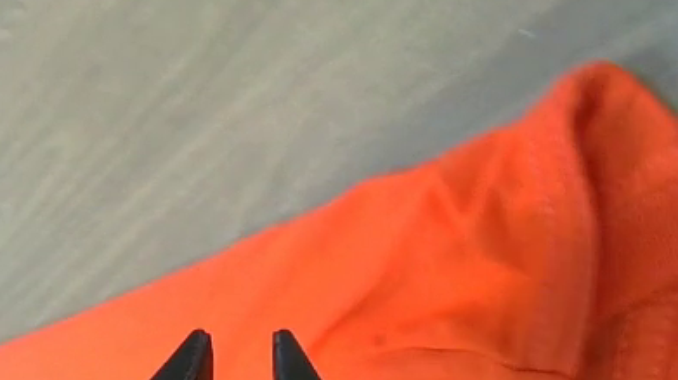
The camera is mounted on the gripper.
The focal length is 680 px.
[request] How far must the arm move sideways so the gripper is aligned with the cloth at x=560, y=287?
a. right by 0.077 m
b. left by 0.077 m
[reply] a. right by 0.077 m
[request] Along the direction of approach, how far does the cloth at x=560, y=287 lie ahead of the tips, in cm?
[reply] 1.8 cm
